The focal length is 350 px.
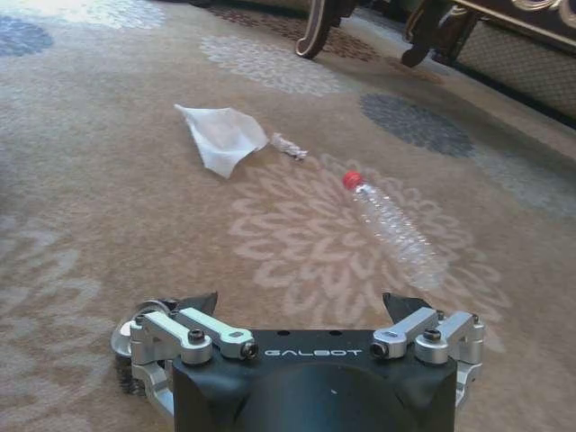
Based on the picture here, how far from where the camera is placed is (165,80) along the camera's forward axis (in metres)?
0.779

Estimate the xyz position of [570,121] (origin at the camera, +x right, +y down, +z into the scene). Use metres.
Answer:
(1.344, -0.458, 1.633)

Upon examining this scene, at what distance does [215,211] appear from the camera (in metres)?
0.495

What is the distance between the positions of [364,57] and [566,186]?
0.916m

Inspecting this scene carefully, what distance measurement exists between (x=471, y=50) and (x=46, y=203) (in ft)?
6.872

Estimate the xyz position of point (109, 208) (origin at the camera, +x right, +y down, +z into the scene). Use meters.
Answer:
(-0.220, -0.013, 0.442)

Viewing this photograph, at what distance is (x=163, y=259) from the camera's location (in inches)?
15.97

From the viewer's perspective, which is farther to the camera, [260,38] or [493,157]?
[260,38]

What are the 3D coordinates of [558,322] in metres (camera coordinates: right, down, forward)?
(0.413, 0.157, 0.523)

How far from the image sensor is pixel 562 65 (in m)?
1.597

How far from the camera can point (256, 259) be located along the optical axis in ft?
1.468

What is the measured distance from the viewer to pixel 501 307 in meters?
0.513

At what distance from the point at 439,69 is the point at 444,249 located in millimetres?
1537

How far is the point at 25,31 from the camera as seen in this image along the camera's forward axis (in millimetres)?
763

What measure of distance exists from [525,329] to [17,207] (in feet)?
2.218

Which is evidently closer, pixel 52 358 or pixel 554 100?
pixel 52 358

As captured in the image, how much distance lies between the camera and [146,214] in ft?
1.481

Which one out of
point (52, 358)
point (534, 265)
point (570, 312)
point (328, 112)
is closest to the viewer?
point (52, 358)

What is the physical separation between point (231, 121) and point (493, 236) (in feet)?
1.765

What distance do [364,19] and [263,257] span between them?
2468 millimetres

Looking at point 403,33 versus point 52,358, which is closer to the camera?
point 52,358

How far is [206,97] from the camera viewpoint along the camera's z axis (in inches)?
30.41

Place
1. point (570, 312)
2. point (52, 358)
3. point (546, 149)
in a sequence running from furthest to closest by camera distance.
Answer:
point (546, 149) > point (570, 312) > point (52, 358)
